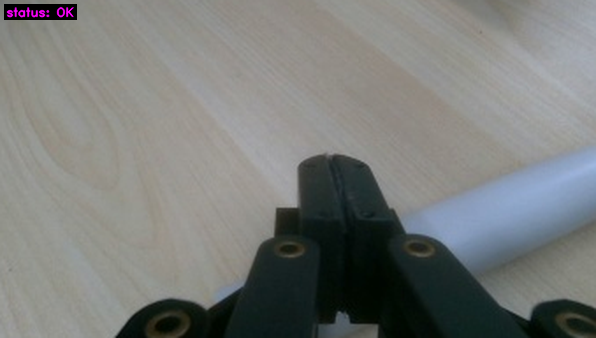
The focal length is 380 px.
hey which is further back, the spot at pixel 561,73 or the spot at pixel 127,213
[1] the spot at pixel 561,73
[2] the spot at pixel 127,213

[1]

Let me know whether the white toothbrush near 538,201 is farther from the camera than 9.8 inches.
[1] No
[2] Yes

[1]

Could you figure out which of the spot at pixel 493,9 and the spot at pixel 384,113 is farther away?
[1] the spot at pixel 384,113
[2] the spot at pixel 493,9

[2]

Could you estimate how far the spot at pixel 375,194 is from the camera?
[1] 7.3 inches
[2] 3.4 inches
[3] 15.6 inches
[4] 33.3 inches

[2]

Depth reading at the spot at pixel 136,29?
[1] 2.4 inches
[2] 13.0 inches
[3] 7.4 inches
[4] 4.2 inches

[3]

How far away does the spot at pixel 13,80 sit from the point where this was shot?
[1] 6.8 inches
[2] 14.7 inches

[1]

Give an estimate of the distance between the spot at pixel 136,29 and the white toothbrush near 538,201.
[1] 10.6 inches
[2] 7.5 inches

[2]

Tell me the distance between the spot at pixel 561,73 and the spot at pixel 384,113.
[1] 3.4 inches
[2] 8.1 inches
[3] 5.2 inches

[1]

